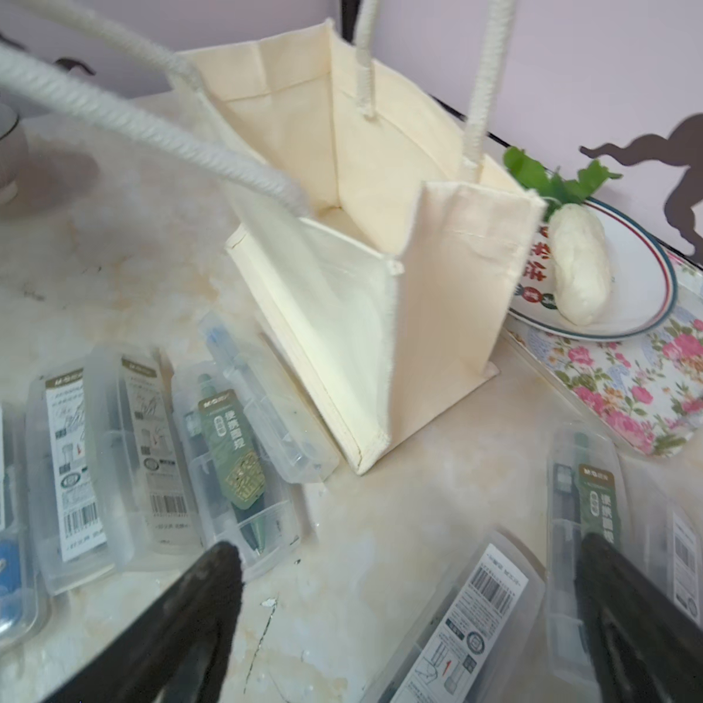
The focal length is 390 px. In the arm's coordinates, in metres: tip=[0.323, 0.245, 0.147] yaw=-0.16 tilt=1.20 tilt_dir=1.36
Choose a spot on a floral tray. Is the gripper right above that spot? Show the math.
Floral tray: pixel (669, 379)
Going straight down, the gripper lands at: (370, 643)
Offset right in the image: about 0.224 m
Offset up in the image: about 0.164 m
Image right, in the arm's axes = (cos(yaw), sin(yaw)) = (cos(-0.16), sin(-0.16)) = (0.987, -0.159)
Image up, in the arm's axes = (-sin(yaw), cos(yaw)) = (0.159, 0.987)
Move = offset right * image right + offset up * image up = 0.224 * (0.987, -0.159) + 0.164 * (0.159, 0.987) = (0.247, 0.126) m
Goal = tip + move = (0.323, 0.245) + (0.247, 0.126) = (0.570, 0.371) m
Distance to move = sqrt(0.247^2 + 0.126^2) = 0.277 m
Lined up (within 0.02 m)? 0.277 >= 0.02, so no
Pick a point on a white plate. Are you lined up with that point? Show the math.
White plate: pixel (640, 274)
Going straight down, the gripper lands at: (370, 643)
Offset right in the image: about 0.225 m
Offset up in the image: about 0.258 m
Image right, in the arm's axes = (cos(yaw), sin(yaw)) = (cos(-0.16), sin(-0.16)) = (0.987, -0.159)
Image up, in the arm's axes = (-sin(yaw), cos(yaw)) = (0.159, 0.987)
Move = offset right * image right + offset up * image up = 0.225 * (0.987, -0.159) + 0.258 * (0.159, 0.987) = (0.263, 0.219) m
Goal = tip + move = (0.323, 0.245) + (0.263, 0.219) = (0.586, 0.464) m
Distance to move = sqrt(0.263^2 + 0.219^2) = 0.342 m
Lined up (within 0.02 m)? 0.342 >= 0.02, so no
